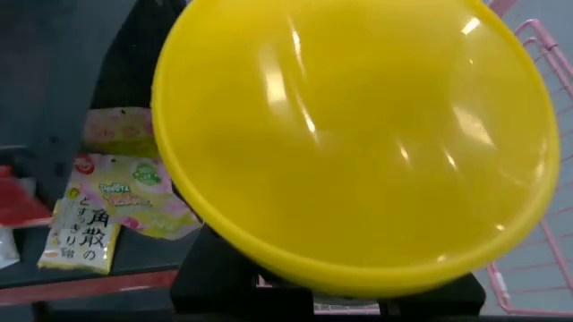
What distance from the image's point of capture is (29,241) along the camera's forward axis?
1.807 feet

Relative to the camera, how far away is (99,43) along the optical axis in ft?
0.697

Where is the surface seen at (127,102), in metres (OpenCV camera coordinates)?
(-0.233, -0.088, 0.435)

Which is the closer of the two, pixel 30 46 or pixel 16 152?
pixel 16 152

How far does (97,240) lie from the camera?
1.726 feet

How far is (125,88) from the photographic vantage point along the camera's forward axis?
42.5 cm

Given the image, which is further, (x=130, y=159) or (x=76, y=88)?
(x=130, y=159)

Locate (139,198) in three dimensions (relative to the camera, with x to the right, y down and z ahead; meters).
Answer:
(-0.212, 0.054, 0.428)

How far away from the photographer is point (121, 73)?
412 mm

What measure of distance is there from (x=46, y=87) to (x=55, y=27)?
0.048 metres

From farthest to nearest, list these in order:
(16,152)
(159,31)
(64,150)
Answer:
(159,31) > (64,150) > (16,152)

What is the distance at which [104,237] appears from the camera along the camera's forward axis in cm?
52.9

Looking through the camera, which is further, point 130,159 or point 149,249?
point 149,249

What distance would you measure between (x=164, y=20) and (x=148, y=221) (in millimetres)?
309

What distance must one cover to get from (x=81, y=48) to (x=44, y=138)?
0.075m

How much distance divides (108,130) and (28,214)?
1.086 ft

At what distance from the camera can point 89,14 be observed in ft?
0.671

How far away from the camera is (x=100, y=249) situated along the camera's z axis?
52.2 centimetres

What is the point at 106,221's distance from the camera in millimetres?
539

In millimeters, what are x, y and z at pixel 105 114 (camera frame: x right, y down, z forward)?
(-266, -70, 434)

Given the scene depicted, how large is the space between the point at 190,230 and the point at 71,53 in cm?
40.0

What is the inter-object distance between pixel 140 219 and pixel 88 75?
33.7 centimetres

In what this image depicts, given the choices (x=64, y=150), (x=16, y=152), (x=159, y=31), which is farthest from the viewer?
(x=159, y=31)
